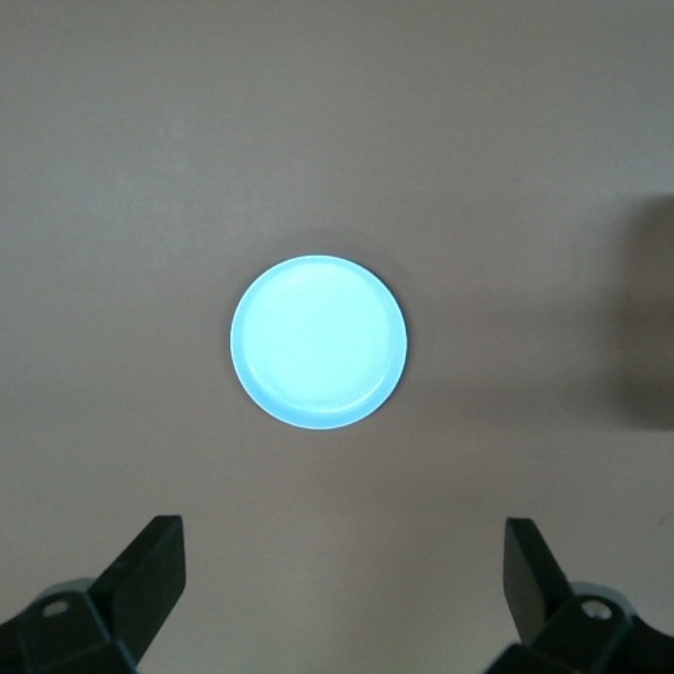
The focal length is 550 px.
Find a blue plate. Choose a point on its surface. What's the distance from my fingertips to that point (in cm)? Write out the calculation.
Where the fingertips would meet: at (343, 548), depth ≈ 16.4 cm
Blue plate: at (316, 341), depth ≈ 59.1 cm
Ahead = object depth − fingertip depth = 59.1 − 16.4 = 42.7 cm
Right of the fingertips ≈ -5.6 cm
Down from the fingertips ≈ -6.3 cm
Straight-line distance = √(ahead² + right² + down²) = √(42.7² + (-5.6)² + (-6.3)²) = 43.5 cm
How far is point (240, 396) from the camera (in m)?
0.60
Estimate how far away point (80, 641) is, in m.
0.10
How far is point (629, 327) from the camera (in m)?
0.59
